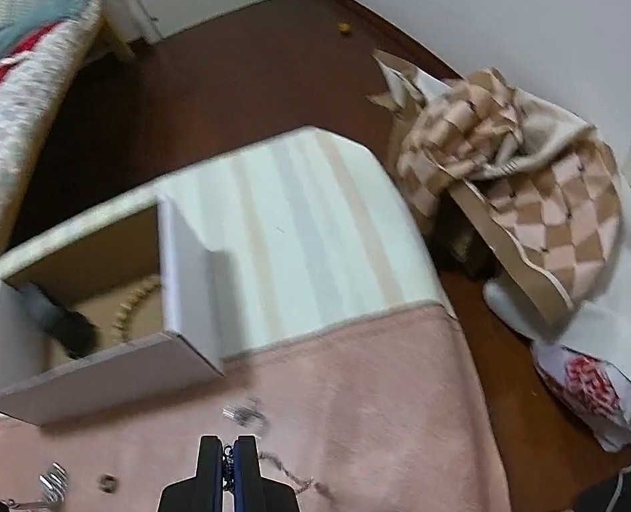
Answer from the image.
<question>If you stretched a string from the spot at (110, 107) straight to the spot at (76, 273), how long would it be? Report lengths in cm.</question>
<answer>158.1 cm</answer>
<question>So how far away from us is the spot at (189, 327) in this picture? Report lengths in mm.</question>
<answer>227 mm.</answer>
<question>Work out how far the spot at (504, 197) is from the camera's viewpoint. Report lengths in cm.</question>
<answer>64.9 cm from the camera.</answer>
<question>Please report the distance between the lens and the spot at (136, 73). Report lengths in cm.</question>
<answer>Estimated at 173.9 cm.</answer>
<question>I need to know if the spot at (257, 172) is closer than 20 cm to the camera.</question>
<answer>No.</answer>
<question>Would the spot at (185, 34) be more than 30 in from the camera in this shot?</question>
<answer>Yes.</answer>
